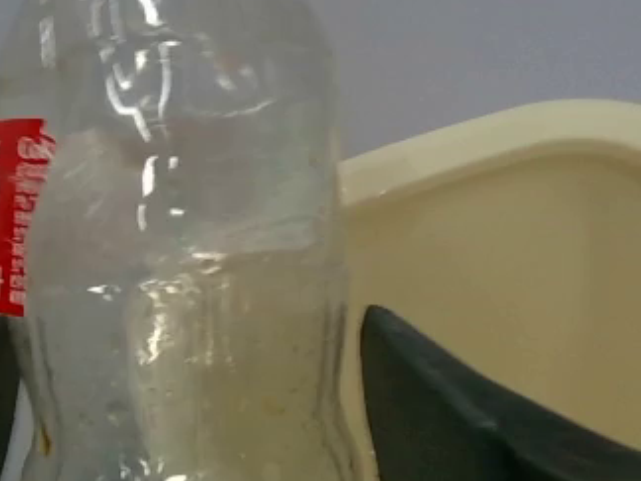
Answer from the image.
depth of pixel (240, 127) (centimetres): 12
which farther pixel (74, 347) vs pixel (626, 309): pixel (626, 309)
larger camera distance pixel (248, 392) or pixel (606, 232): pixel (606, 232)
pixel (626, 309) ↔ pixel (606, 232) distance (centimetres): 4
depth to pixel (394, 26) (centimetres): 43
